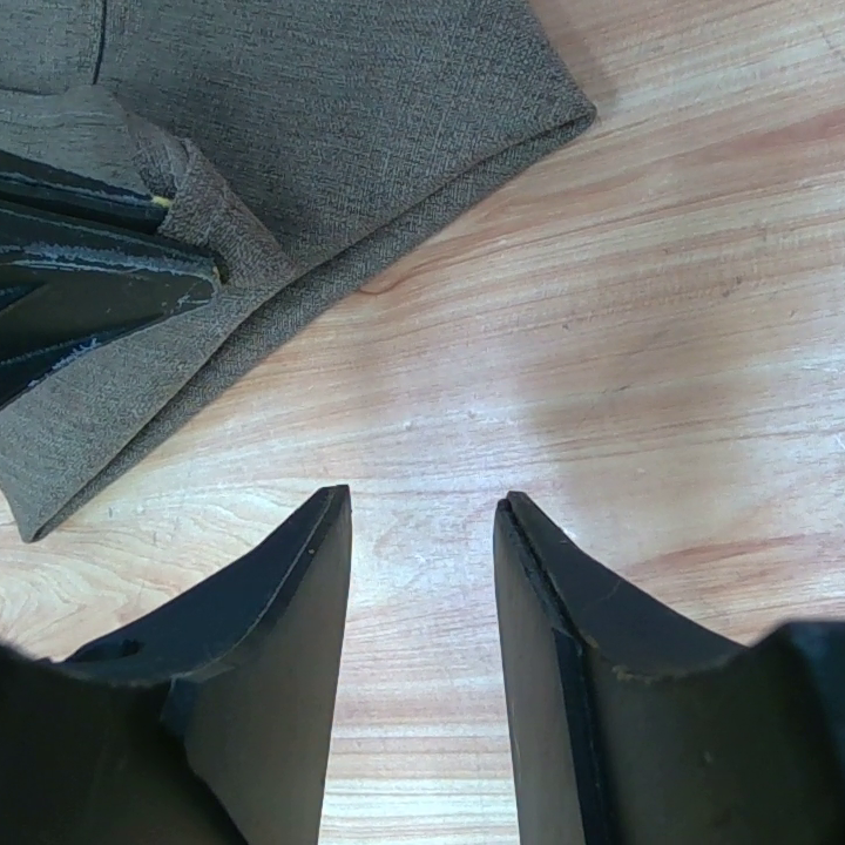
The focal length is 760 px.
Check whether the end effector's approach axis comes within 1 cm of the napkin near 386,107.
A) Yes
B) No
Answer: B)
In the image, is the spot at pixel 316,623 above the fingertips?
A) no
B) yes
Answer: A)
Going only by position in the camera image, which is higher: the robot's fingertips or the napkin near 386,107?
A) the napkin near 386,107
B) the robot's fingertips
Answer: A)
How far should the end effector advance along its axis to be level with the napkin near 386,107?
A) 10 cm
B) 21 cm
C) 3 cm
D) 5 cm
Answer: A)
